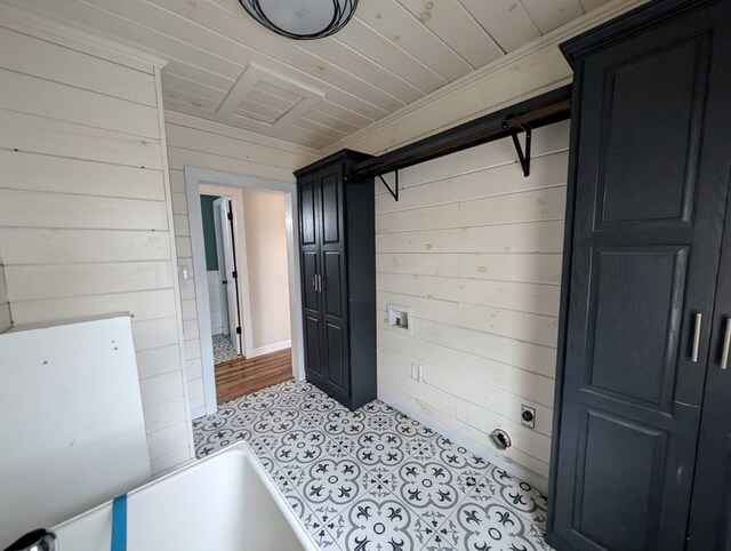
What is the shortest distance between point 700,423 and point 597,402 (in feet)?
0.85

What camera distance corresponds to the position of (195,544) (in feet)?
3.34

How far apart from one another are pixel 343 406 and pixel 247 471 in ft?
5.00

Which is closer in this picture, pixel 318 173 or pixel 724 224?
pixel 724 224

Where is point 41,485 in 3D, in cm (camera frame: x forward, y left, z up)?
(106, 123, -79)

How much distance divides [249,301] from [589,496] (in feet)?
11.9

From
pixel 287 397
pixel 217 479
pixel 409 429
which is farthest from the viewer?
pixel 287 397

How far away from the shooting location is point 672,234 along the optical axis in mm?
911

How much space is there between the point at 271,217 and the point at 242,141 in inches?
54.1

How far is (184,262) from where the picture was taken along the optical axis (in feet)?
7.49

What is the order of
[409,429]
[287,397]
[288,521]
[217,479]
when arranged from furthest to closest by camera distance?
[287,397] → [409,429] → [217,479] → [288,521]

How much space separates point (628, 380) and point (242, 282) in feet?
12.3

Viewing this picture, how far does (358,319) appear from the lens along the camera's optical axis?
2.42 metres

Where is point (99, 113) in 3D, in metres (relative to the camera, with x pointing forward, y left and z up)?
(1.43, 1.36, 0.83)

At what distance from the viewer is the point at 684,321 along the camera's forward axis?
3.00ft

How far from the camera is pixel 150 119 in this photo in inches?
61.7

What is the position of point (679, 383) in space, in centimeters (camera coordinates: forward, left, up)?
(93, -105, -36)

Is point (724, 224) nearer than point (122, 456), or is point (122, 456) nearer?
point (724, 224)

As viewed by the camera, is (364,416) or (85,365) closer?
(85,365)

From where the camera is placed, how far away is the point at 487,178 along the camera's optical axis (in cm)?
170

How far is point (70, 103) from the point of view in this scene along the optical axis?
4.47ft

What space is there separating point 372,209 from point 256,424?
2043 mm

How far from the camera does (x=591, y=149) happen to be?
1.05 meters
